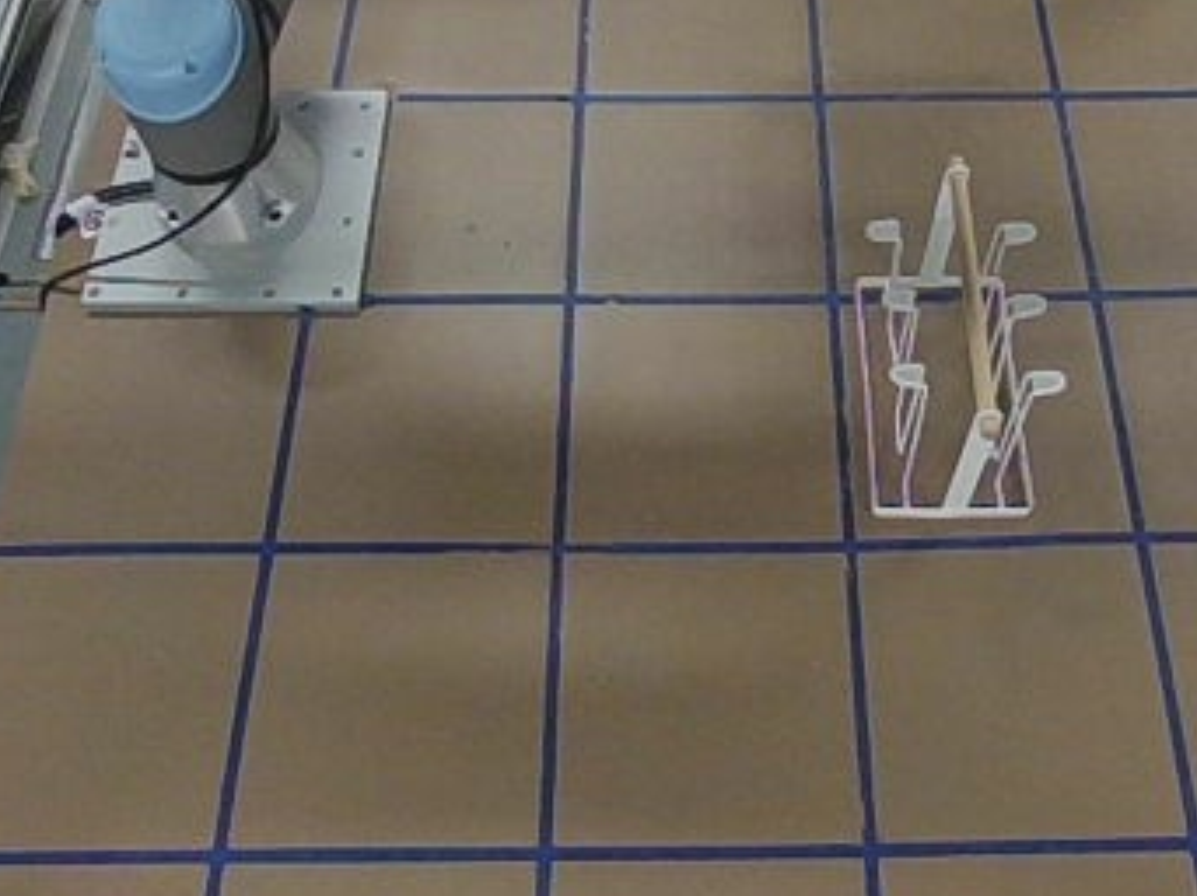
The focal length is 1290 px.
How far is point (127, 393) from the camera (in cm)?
113.2
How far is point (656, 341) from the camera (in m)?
1.16
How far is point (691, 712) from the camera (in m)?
1.00
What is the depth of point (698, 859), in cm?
94.0
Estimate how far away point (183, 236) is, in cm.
118.5
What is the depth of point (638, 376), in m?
1.14
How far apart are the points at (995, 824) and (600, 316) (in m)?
0.54
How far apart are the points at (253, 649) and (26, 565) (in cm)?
20.9
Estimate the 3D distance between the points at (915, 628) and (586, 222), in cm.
48.4
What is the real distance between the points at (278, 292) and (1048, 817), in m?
0.79
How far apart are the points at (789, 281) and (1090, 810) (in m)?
0.51
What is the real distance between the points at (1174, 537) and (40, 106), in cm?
210.9
